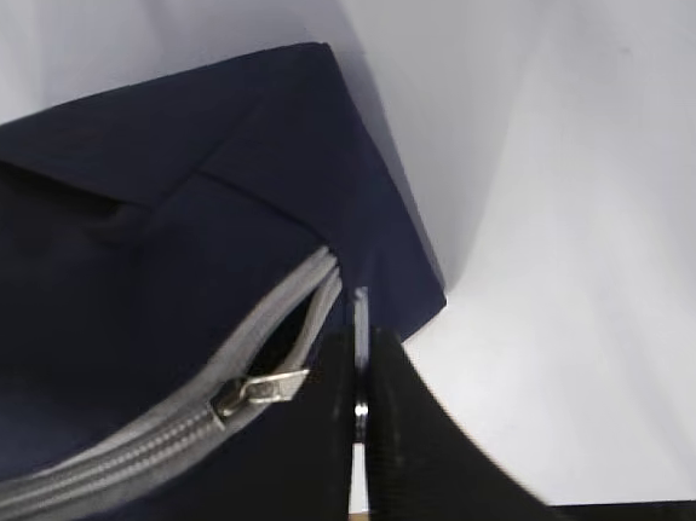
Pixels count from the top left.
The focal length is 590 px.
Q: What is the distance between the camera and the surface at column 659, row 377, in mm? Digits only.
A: 256
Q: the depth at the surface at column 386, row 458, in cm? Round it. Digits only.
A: 8
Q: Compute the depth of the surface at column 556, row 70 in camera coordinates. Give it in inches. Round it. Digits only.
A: 9
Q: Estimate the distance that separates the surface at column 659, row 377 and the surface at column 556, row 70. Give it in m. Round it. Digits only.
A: 0.14
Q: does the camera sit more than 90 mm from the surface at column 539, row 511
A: no
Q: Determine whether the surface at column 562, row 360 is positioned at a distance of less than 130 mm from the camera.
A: no
